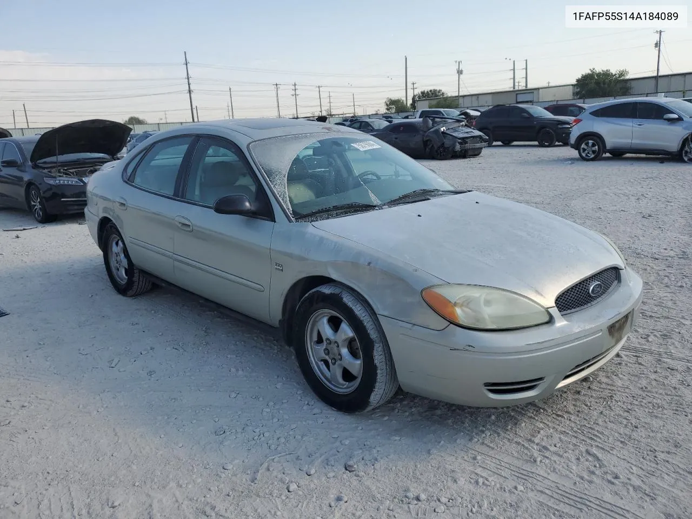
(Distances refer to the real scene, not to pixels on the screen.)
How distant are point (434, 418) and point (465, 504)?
0.73m

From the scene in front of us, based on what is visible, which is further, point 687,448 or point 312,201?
point 312,201

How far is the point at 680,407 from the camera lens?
3084 millimetres

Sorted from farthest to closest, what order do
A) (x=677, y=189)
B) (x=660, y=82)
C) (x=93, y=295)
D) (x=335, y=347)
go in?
1. (x=660, y=82)
2. (x=677, y=189)
3. (x=93, y=295)
4. (x=335, y=347)

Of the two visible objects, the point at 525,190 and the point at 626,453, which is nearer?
the point at 626,453

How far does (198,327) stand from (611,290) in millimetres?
3063

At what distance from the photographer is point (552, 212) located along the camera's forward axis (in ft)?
26.8

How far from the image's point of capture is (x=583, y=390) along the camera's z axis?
3332mm

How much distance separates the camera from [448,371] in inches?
108

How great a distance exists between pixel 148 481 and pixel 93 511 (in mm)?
268

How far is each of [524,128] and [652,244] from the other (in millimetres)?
15887

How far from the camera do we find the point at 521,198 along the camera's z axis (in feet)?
31.6

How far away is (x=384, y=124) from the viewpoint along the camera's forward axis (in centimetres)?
2509

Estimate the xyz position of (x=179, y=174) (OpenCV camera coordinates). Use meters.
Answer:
(-1.30, -0.66, 4.43)

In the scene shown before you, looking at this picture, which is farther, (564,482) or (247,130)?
(247,130)

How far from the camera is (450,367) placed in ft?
8.96

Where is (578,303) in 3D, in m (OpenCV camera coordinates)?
(1.20, 0.23, 2.95)

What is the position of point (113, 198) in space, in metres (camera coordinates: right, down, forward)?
(-2.11, -0.55, 5.18)

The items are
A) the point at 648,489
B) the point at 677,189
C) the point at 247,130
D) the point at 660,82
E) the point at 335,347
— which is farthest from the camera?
the point at 660,82

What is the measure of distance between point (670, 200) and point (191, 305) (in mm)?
7443

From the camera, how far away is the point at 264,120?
14.7ft

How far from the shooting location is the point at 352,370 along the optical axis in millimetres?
3150

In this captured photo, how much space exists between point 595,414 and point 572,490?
0.69 m
